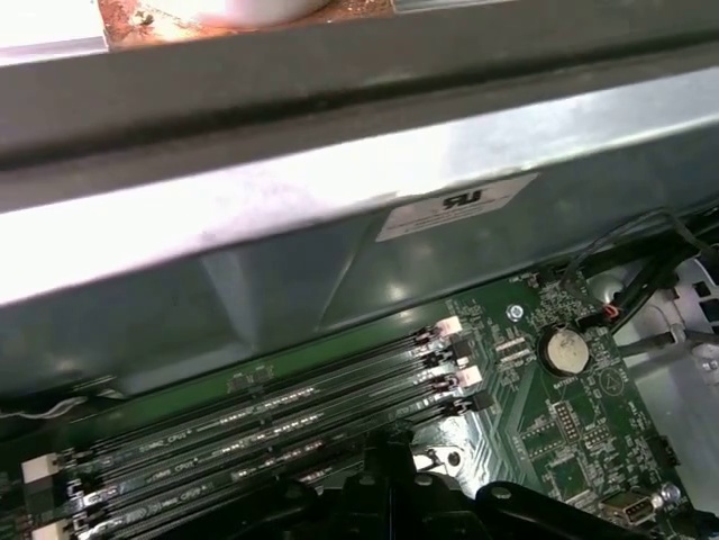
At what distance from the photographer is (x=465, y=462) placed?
0.181 m

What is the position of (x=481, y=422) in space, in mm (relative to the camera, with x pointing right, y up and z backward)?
(52, -61, -187)

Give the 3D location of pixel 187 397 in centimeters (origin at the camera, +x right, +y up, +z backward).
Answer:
(-6.5, -4.6, -16.8)

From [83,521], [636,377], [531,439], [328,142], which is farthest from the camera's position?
[636,377]

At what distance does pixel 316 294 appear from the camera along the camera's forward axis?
117 millimetres

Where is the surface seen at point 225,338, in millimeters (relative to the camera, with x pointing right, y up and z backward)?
(-42, -20, -141)

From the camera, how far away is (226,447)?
16.5 centimetres

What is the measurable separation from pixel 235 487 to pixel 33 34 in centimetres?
24.0

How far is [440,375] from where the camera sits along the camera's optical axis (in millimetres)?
182

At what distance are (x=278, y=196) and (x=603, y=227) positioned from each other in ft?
0.586

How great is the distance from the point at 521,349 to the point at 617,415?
5.3 cm

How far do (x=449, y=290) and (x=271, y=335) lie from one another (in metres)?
0.084

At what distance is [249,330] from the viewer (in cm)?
13.7

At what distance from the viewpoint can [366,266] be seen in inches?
4.23

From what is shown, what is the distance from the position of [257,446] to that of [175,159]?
15.3 cm

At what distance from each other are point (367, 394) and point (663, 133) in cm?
14.9

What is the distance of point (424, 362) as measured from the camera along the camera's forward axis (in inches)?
7.29

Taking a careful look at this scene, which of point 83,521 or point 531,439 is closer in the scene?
point 83,521

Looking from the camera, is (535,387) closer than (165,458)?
No

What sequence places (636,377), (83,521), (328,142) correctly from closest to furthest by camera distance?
1. (328,142)
2. (83,521)
3. (636,377)

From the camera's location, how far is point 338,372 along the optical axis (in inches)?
7.09

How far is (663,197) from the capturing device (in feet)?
0.536

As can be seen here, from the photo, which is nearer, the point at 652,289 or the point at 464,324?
the point at 464,324
